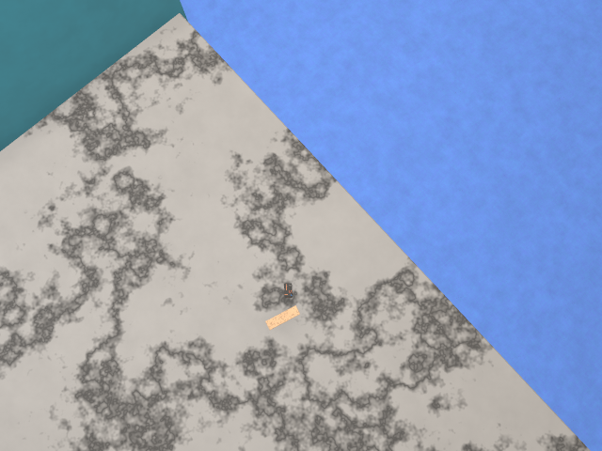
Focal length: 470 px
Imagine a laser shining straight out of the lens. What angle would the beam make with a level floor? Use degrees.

80°

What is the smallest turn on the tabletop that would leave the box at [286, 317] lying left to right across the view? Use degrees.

28°

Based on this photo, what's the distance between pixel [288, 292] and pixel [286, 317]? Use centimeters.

6.2 centimeters

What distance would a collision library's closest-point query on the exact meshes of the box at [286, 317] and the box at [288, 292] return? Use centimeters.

1.6 centimeters

